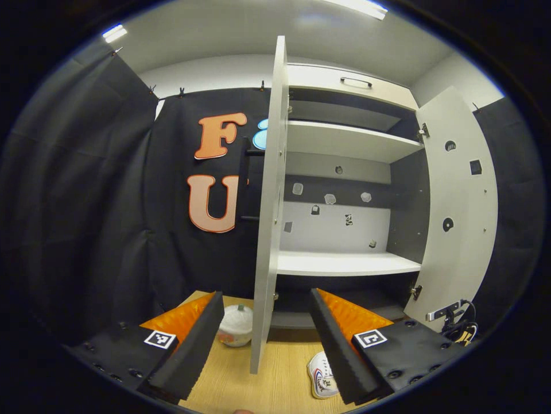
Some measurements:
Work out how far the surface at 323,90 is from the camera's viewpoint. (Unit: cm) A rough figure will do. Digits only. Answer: 49
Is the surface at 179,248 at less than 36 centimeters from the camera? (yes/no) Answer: No
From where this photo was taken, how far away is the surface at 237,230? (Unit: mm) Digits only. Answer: 830
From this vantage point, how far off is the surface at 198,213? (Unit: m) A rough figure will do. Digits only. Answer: 0.83
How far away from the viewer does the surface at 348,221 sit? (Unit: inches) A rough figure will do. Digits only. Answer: 27
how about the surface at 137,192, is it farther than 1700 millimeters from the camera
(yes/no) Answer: No
